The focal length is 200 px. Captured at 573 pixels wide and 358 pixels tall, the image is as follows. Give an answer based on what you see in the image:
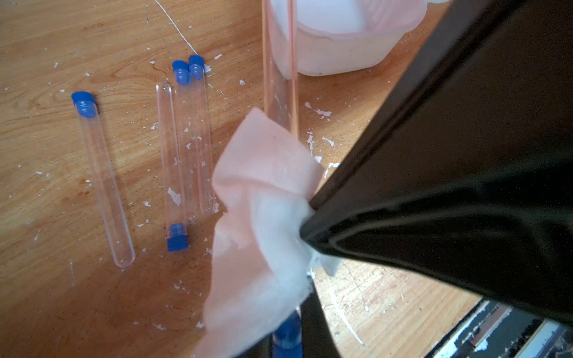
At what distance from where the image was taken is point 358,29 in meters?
0.27

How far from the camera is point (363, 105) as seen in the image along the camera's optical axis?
24.4 centimetres

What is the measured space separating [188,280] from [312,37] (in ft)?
0.76

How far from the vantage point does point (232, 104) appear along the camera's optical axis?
224 millimetres

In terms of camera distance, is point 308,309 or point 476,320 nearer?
point 308,309

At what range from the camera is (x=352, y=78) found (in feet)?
0.83

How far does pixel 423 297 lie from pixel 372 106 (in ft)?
0.65

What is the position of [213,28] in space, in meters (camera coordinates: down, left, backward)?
(-0.169, 0.095, -0.249)

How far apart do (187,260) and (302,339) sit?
0.15 m

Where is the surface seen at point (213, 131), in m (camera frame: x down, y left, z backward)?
(-0.041, 0.081, -0.213)

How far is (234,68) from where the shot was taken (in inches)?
9.31

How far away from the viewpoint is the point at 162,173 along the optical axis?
0.20 meters

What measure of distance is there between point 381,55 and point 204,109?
0.21 m

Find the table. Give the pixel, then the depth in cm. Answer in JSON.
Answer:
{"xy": [61, 192], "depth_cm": 18.0}

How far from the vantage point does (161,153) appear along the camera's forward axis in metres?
0.20

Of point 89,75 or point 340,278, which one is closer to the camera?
point 340,278

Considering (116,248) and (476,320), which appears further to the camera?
(476,320)

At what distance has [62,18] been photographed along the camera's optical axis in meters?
0.23
